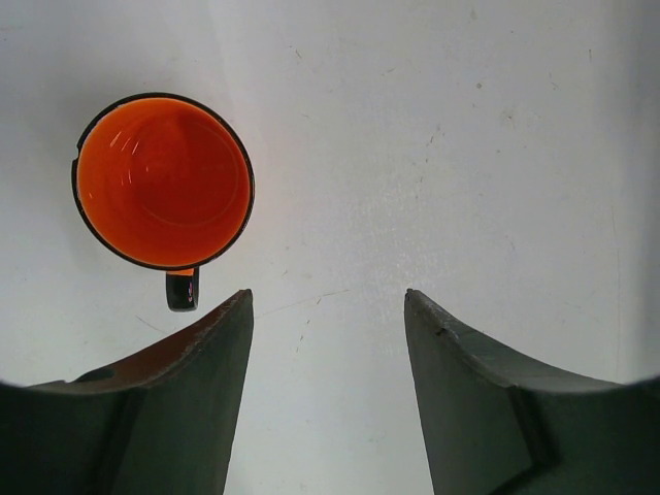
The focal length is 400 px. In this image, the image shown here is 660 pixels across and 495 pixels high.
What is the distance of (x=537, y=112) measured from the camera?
13.16 inches

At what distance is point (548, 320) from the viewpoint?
393mm

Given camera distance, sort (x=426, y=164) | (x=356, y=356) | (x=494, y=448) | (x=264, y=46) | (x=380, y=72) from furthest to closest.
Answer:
(x=356, y=356), (x=426, y=164), (x=380, y=72), (x=264, y=46), (x=494, y=448)

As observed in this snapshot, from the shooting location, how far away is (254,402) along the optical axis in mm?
341

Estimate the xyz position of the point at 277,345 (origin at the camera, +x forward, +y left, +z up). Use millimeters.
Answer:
(333, 46, -79)

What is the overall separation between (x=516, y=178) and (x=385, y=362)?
19.7 centimetres

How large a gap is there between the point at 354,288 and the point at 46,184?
23.2cm

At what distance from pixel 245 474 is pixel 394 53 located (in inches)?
14.68

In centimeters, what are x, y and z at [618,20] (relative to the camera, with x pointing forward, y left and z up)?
(32.9, -23.4, 19.0)

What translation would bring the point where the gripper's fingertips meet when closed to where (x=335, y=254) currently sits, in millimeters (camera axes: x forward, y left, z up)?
(175, -3, 15)

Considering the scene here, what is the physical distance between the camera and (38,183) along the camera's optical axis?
26.3cm

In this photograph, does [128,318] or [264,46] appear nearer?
[264,46]

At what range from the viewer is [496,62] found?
0.315 m

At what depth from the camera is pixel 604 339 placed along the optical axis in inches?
16.43

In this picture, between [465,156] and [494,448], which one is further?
[465,156]

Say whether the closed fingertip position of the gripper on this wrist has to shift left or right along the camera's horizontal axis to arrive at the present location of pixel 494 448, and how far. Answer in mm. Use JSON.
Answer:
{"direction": "right", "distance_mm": 29}

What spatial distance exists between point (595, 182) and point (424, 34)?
0.687 ft

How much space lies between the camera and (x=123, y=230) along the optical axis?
0.732 ft

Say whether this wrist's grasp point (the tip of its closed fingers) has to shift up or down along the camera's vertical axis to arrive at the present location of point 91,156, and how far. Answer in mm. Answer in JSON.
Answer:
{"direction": "up", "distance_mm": 65}

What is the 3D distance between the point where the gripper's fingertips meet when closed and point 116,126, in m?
0.150

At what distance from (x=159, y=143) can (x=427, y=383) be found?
236mm

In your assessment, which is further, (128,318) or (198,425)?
(128,318)

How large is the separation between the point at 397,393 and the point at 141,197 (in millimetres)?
273

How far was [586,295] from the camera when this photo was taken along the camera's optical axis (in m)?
0.397

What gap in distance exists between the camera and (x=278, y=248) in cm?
31.2

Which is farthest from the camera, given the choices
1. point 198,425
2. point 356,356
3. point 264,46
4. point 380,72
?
point 356,356

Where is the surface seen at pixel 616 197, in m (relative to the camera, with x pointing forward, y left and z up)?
(0.375, -0.265, 0.050)
